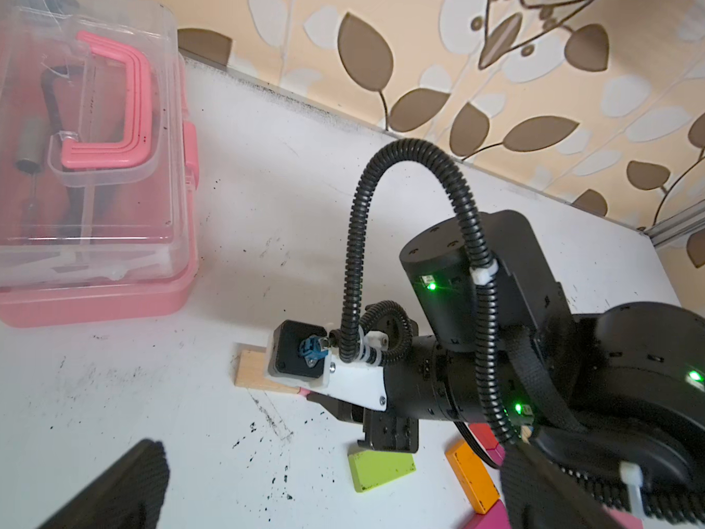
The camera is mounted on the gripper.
Question: The wood block at pixel (468, 467): how far in front of the fingers, along the direction the hand points? No need to be exact.
Answer: 17cm

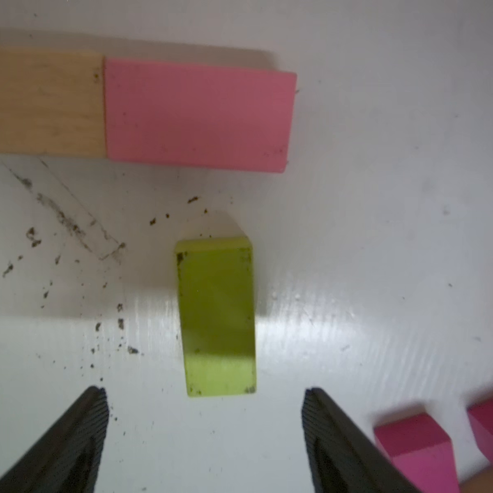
Question: The lime green block at pixel (214, 262): how far in front of the fingers, along the direction the hand points? No need to be exact.
Answer: 2cm

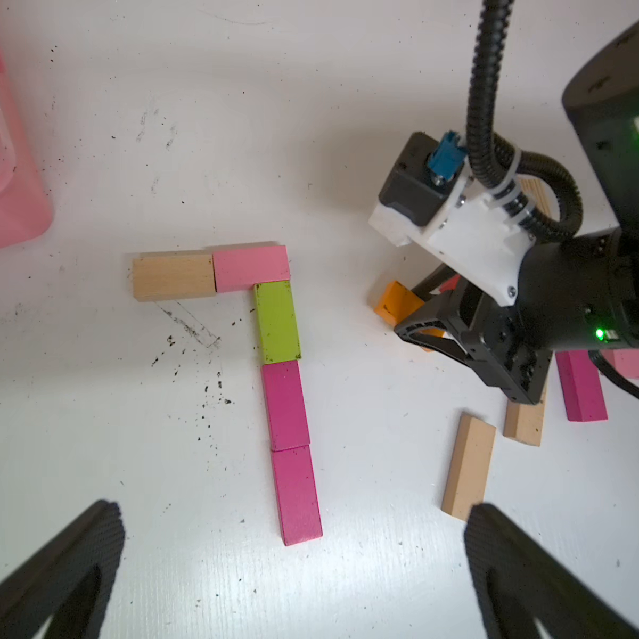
Question: The wood block at pixel (281, 376): how far in front of the fingers, along the direction the hand points? No need to be exact.
Answer: 16cm

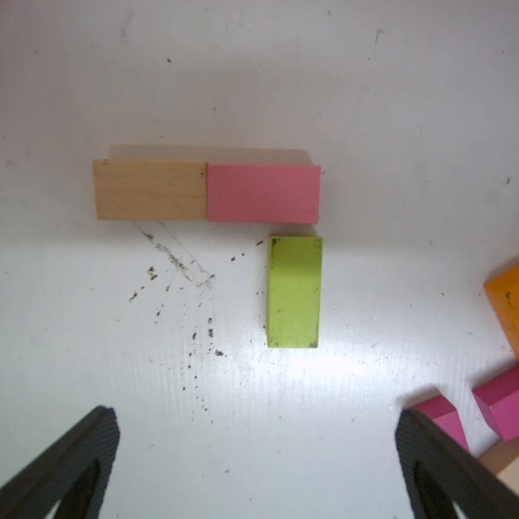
Question: The pink block at pixel (272, 193): how far in front of the fingers, along the direction the hand points? No need to be exact.
Answer: 9cm

